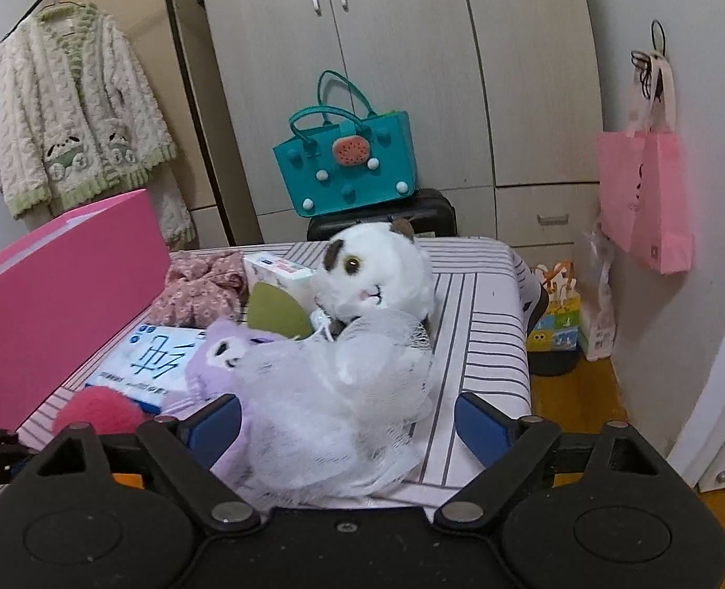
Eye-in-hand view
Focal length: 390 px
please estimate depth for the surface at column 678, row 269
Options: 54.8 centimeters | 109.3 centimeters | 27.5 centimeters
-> 54.8 centimeters
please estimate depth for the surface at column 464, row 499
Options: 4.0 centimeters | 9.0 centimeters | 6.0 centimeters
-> 6.0 centimeters
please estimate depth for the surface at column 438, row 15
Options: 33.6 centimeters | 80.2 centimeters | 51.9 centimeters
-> 80.2 centimeters
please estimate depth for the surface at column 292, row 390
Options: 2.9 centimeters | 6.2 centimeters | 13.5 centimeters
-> 13.5 centimeters
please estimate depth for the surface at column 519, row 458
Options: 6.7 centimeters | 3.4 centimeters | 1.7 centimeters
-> 6.7 centimeters
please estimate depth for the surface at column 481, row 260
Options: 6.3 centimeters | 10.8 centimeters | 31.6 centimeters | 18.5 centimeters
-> 31.6 centimeters
